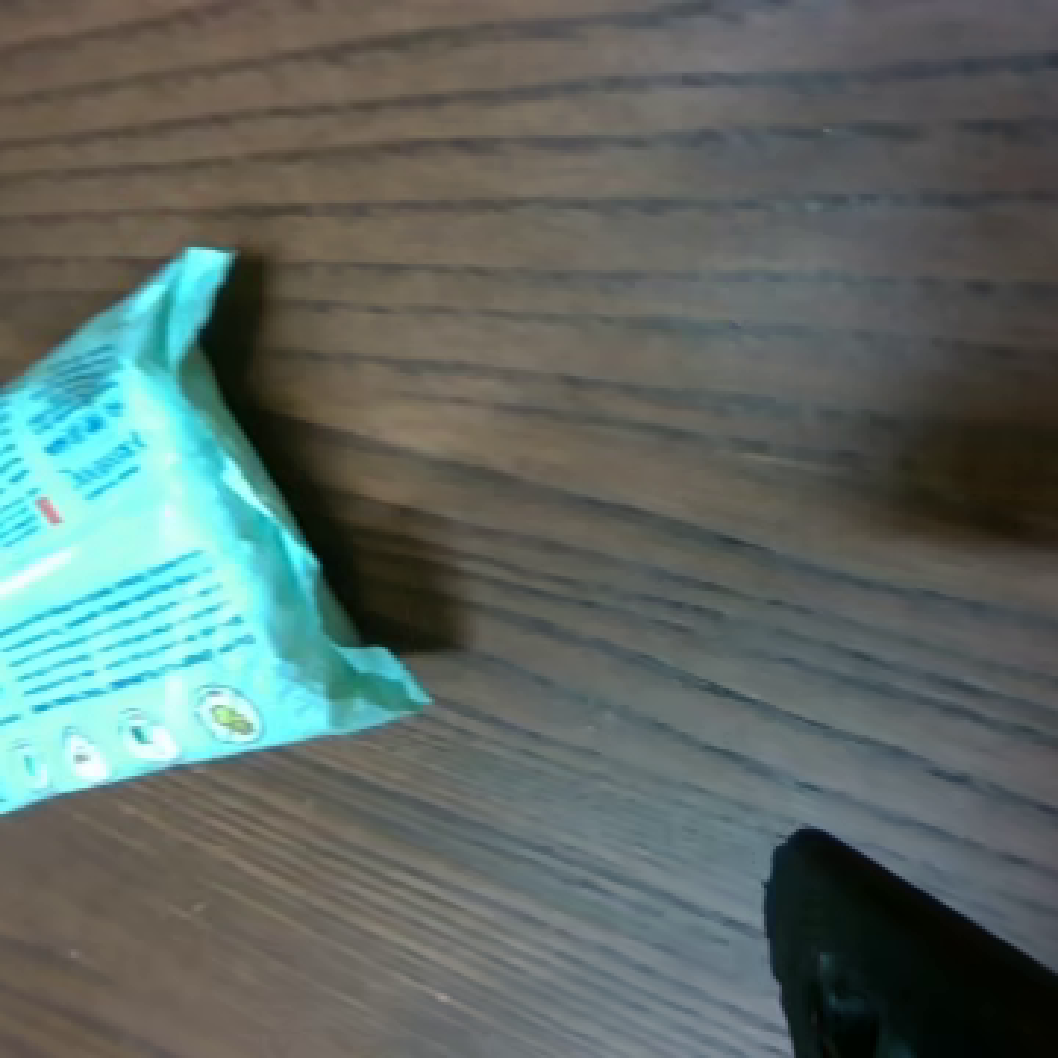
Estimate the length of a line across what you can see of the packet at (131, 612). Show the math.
Physical size ≈ 7.0 cm
Edges: (26, 374), (197, 761)
Size in pixels = √((197 - 26)² + (761 - 374)²) = 423 px
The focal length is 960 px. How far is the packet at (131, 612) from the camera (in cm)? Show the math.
Distance from the camera = focal length · physical size / size in pixels = 960 · 7.0 / 423 = 15.9 cm
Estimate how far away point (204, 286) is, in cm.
14.2
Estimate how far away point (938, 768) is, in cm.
12.6
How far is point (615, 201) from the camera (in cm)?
12.3
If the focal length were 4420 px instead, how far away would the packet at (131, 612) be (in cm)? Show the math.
Distance from the camera = focal length · physical size / size in pixels = 4420 · 7.0 / 423 = 73.1 cm
